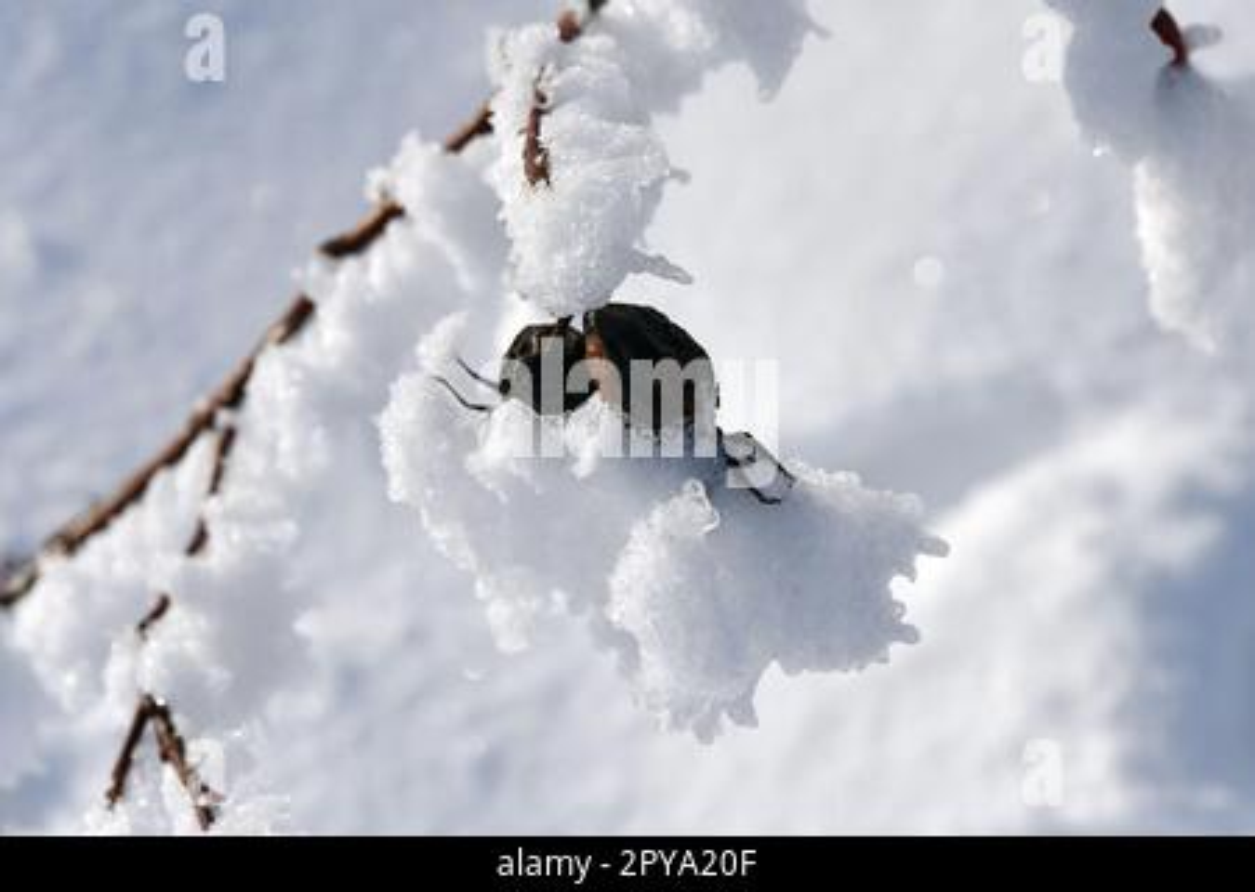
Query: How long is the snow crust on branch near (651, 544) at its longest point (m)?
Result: Lengthwise, the snow crust on branch near (651, 544) comes in at around 0.045 m.
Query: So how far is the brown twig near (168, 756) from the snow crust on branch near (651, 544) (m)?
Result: The direct distance between the brown twig near (168, 756) and the snow crust on branch near (651, 544) works out to 0.075 m.
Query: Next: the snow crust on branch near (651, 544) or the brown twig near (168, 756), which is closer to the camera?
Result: Of the brown twig near (168, 756) and the snow crust on branch near (651, 544), the one nearer the lens is the snow crust on branch.
